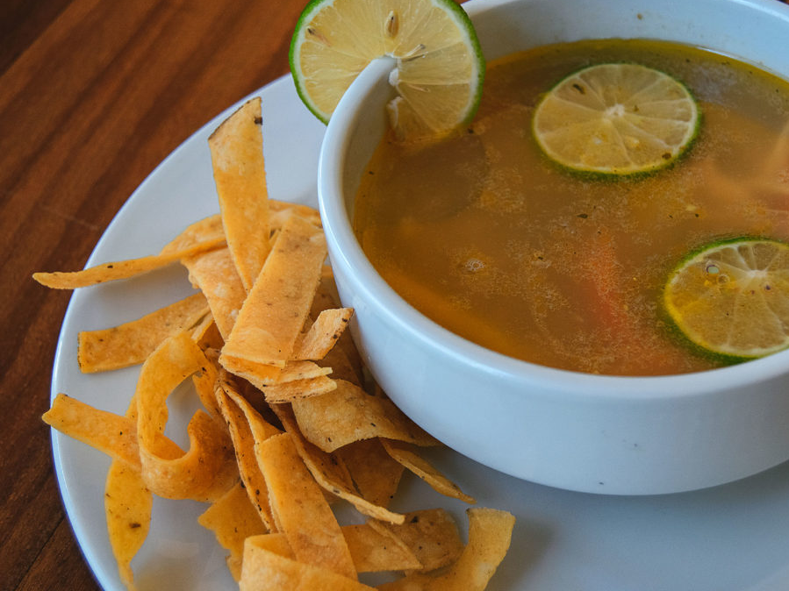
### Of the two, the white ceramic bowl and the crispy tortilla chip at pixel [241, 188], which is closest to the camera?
white ceramic bowl

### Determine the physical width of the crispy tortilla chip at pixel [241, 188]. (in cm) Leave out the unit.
1.3

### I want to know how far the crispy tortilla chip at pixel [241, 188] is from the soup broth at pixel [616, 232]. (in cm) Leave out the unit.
10.0

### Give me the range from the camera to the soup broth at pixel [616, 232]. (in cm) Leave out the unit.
38.5

